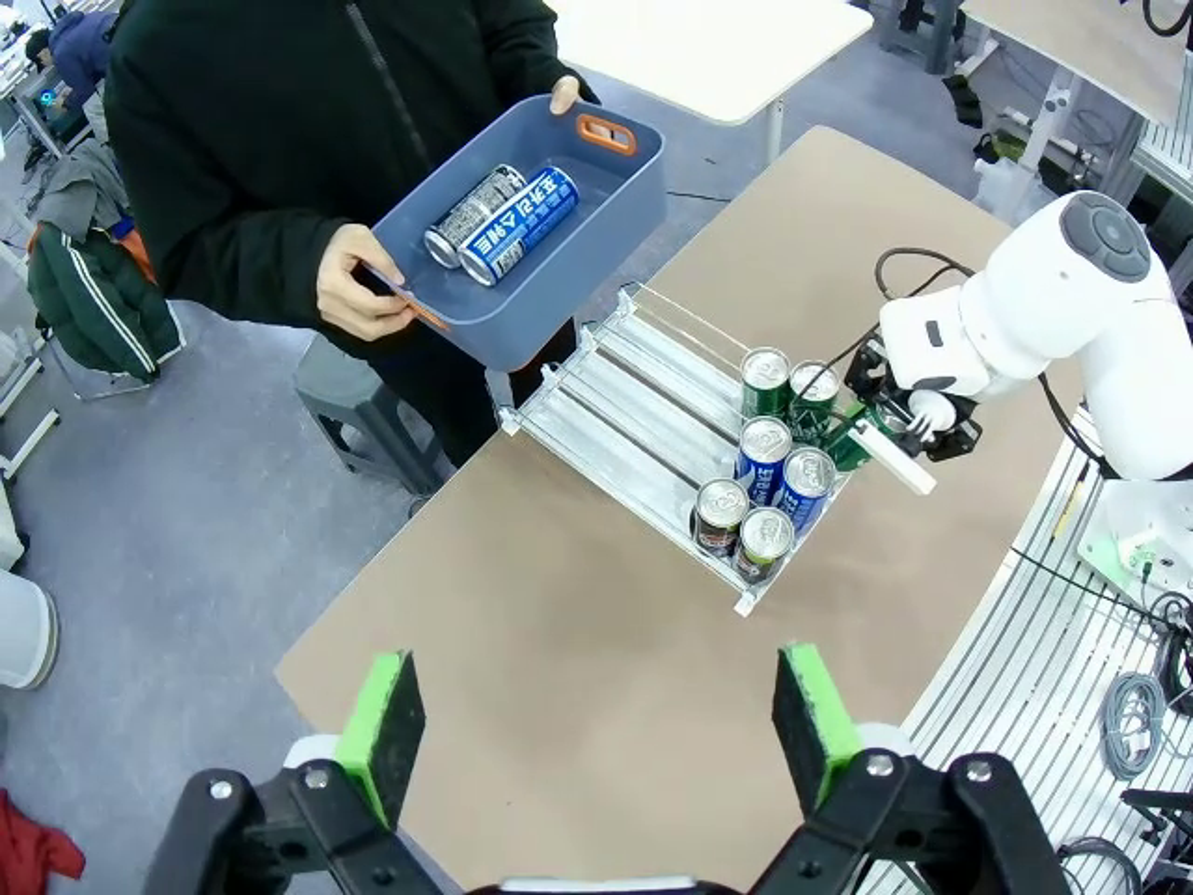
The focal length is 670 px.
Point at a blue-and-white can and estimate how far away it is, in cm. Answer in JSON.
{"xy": [765, 452], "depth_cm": 63.8}
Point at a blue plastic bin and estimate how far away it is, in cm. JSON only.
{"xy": [507, 321], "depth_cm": 57.8}
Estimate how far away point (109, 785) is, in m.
1.48
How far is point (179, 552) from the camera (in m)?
1.79
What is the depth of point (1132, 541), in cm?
75.6
